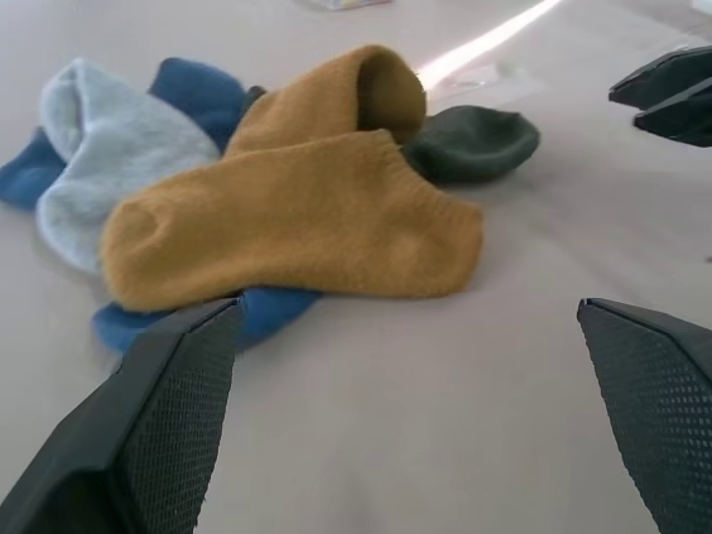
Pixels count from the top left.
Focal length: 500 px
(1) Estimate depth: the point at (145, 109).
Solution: 26.9 cm
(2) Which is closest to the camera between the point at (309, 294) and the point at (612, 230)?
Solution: the point at (309, 294)
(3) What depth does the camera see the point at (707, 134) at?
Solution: 22.3 cm
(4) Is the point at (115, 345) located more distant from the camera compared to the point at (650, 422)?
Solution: yes
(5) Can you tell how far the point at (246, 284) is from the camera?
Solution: 21.0 cm
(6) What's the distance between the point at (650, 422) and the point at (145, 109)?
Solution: 27.3 cm
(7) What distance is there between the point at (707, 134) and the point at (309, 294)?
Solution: 19.4 cm
